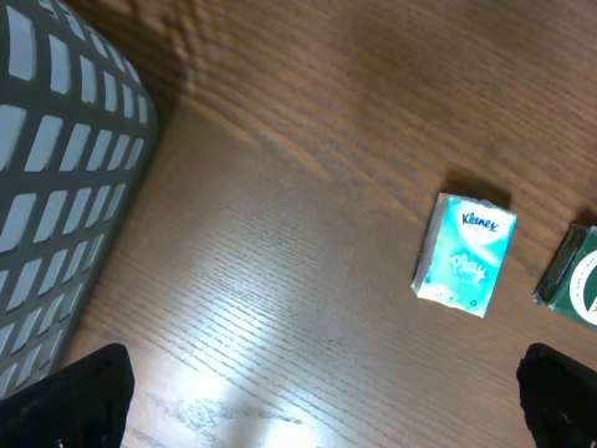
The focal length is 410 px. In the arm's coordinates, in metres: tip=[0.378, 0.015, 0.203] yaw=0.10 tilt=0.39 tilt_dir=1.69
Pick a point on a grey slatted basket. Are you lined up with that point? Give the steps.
Grey slatted basket: pixel (40, 125)
Going straight down, the gripper lands at: (323, 249)
Gap right in the picture ≈ -0.109 m
Gap up in the picture ≈ 0.067 m
Picture right, in the arm's axes = (cos(yaw), sin(yaw)) = (cos(0.10), sin(0.10)) = (0.995, 0.100)
Picture up, in the arm's axes = (-sin(yaw), cos(yaw)) = (-0.100, 0.995)
Move = gap right · picture right + gap up · picture up = -0.109 · (0.995, 0.100) + 0.067 · (-0.100, 0.995) = (-0.115, 0.056) m
Goal = tip + move = (0.378, 0.015) + (-0.115, 0.056) = (0.263, 0.071) m
Distance to move = √((-0.115)² + 0.056²) = 0.128 m
Lined up (within 0.02 m)? 0.128 ≥ 0.02, so no
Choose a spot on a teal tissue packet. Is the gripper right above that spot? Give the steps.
Teal tissue packet: pixel (472, 225)
Going straight down, the gripper lands at: (323, 249)
Gap right in the picture ≈ 0.101 m
Gap up in the picture ≈ 0.022 m
Picture right, in the arm's axes = (cos(yaw), sin(yaw)) = (cos(0.10), sin(0.10)) = (0.995, 0.100)
Picture up, in the arm's axes = (-sin(yaw), cos(yaw)) = (-0.100, 0.995)
Move = gap right · picture right + gap up · picture up = 0.101 · (0.995, 0.100) + 0.022 · (-0.100, 0.995) = (0.098, 0.032) m
Goal = tip + move = (0.378, 0.015) + (0.098, 0.032) = (0.476, 0.047) m
Distance to move = √(0.098² + 0.032²) = 0.103 m
Lined up (within 0.02 m)? 0.103 ≥ 0.02, so no
